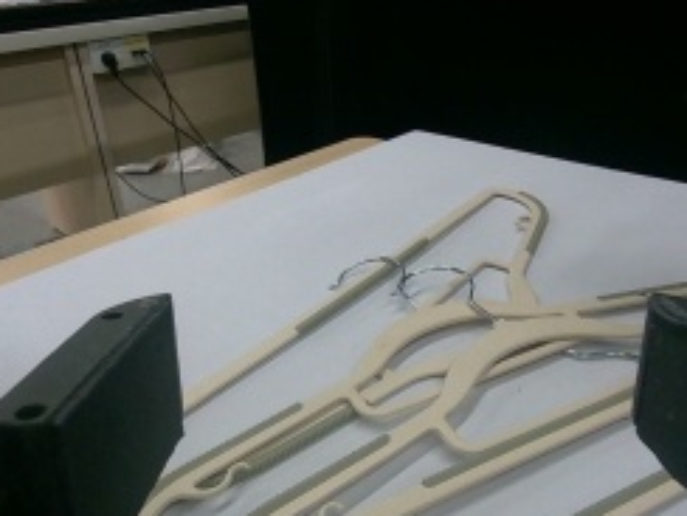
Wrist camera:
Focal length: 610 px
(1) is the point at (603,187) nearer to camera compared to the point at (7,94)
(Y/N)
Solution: Y.
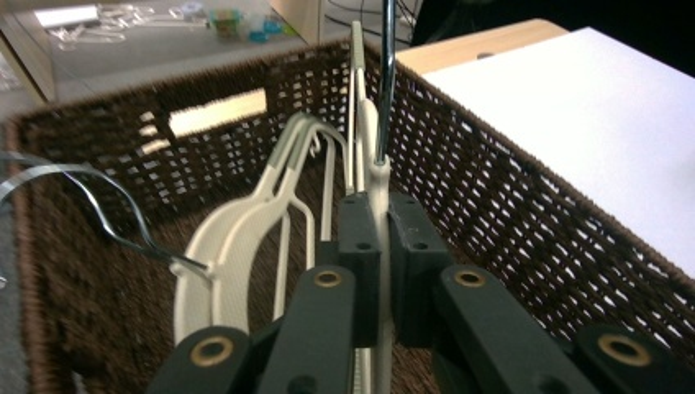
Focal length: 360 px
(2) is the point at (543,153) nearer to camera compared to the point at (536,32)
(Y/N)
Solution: Y.
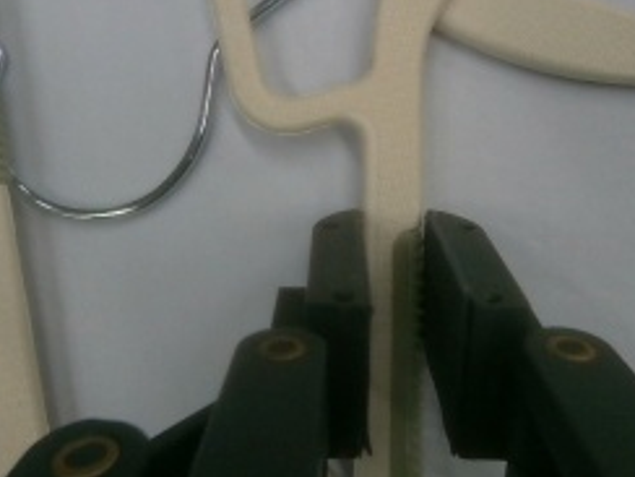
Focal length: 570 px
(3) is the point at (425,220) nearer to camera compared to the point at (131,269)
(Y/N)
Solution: Y.
